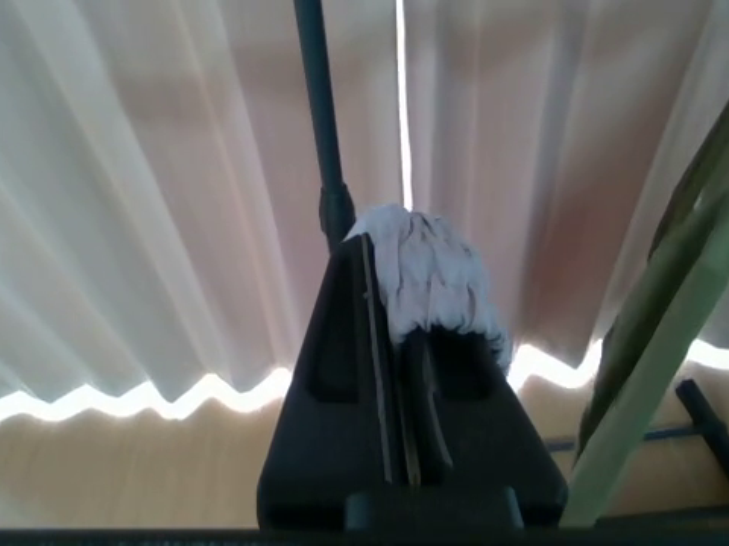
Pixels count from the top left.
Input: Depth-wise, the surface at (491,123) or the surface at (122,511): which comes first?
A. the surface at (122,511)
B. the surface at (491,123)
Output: B
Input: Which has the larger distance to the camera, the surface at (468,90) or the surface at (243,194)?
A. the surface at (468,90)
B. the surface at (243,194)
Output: B
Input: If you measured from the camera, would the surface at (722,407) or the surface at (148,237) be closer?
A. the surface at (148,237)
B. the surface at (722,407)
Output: A
